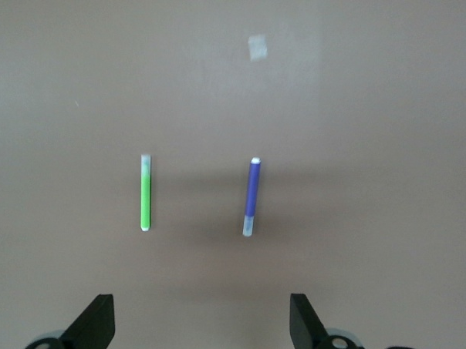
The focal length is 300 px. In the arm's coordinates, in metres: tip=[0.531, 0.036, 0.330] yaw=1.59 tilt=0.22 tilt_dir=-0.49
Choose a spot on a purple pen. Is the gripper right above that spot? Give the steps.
Purple pen: pixel (254, 173)
Where the gripper would land: (236, 170)
Gap right in the picture ≈ 0.028 m
Gap up in the picture ≈ -0.005 m
Picture right, in the arm's axes = (cos(yaw), sin(yaw)) = (cos(1.59), sin(1.59)) = (-0.019, 1.000)
Picture up, in the arm's axes = (-sin(yaw), cos(yaw)) = (-1.000, -0.019)
Move = gap right × picture right + gap up × picture up = 0.028 × (-0.019, 1.000) + (-0.005) × (-1.000, -0.019) = (0.004, 0.028) m
Goal = tip + move = (0.531, 0.036) + (0.004, 0.028) = (0.535, 0.064) m
Length of the move = √(0.004² + 0.028²) = 0.028 m
Lined up (within 0.02 m)? 0.028 ≥ 0.02, so no
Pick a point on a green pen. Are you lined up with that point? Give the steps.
Green pen: pixel (146, 158)
Where the gripper would land: (236, 170)
Gap right in the picture ≈ -0.147 m
Gap up in the picture ≈ 0.021 m
Picture right, in the arm's axes = (cos(yaw), sin(yaw)) = (cos(1.59), sin(1.59)) = (-0.019, 1.000)
Picture up, in the arm's axes = (-sin(yaw), cos(yaw)) = (-1.000, -0.019)
Move = gap right × picture right + gap up × picture up = -0.147 × (-0.019, 1.000) + 0.021 × (-1.000, -0.019) = (-0.018, -0.147) m
Goal = tip + move = (0.531, 0.036) + (-0.018, -0.147) = (0.513, -0.111) m
Length of the move = √((-0.018)² + (-0.147)²) = 0.148 m
Lined up (within 0.02 m)? 0.148 ≥ 0.02, so no
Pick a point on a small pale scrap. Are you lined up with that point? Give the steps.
Small pale scrap: pixel (258, 46)
Where the gripper would land: (236, 170)
Gap right in the picture ≈ 0.033 m
Gap up in the picture ≈ 0.182 m
Picture right, in the arm's axes = (cos(yaw), sin(yaw)) = (cos(1.59), sin(1.59)) = (-0.019, 1.000)
Picture up, in the arm's axes = (-sin(yaw), cos(yaw)) = (-1.000, -0.019)
Move = gap right × picture right + gap up × picture up = 0.033 × (-0.019, 1.000) + 0.182 × (-1.000, -0.019) = (-0.183, 0.030) m
Goal = tip + move = (0.531, 0.036) + (-0.183, 0.030) = (0.348, 0.066) m
Length of the move = √((-0.183)² + 0.030²) = 0.185 m
Lined up (within 0.02 m)? 0.185 ≥ 0.02, so no
